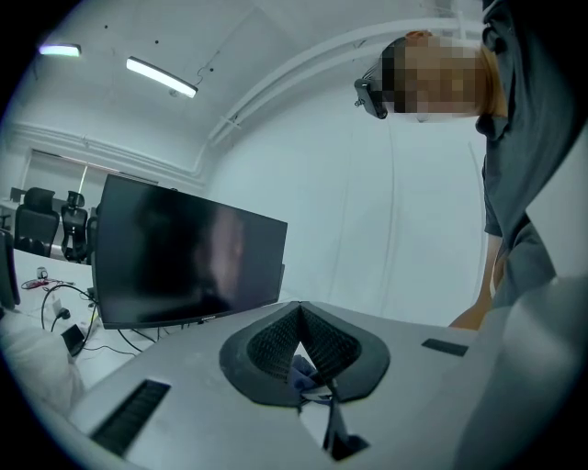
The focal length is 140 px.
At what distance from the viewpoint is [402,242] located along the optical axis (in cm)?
60.6

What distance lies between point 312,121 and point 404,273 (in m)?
1.489

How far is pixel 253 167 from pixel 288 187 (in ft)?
2.701

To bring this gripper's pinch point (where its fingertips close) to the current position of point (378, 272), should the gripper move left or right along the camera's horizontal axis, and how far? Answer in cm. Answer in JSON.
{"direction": "right", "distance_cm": 43.4}

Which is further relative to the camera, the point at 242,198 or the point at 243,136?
the point at 243,136

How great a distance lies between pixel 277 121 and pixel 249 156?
62.7 centimetres

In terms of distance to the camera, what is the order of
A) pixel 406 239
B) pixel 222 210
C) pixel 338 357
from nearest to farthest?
1. pixel 338 357
2. pixel 222 210
3. pixel 406 239

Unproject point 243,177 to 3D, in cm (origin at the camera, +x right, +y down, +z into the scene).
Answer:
(-70.0, -77.9, 175.5)

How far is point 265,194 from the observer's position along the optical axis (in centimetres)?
137.3

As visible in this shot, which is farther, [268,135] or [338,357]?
[268,135]

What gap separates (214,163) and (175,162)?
826 mm

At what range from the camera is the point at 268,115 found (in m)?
1.762

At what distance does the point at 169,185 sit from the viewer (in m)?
2.121

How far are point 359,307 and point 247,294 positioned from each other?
0.602 metres

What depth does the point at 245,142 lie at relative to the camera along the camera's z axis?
2006mm

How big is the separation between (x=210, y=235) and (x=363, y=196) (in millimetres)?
806

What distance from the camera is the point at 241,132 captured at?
223.5cm

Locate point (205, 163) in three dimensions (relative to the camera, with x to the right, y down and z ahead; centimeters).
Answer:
(-185.9, -146.6, 239.9)

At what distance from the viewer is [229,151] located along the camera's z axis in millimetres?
2449

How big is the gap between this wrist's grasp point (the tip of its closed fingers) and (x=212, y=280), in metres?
0.373

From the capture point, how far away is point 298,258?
39.16 inches

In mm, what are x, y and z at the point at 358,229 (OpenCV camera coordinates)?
(369, -32, 764)

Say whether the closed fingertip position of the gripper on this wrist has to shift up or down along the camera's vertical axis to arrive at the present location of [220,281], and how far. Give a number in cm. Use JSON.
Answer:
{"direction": "down", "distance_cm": 9.3}

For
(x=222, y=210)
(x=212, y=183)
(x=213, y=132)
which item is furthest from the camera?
(x=212, y=183)

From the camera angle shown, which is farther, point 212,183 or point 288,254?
point 212,183

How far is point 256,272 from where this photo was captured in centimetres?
49.6

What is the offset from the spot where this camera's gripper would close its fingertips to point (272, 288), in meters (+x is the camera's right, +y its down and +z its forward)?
(-0.105, 0.178, 0.454)
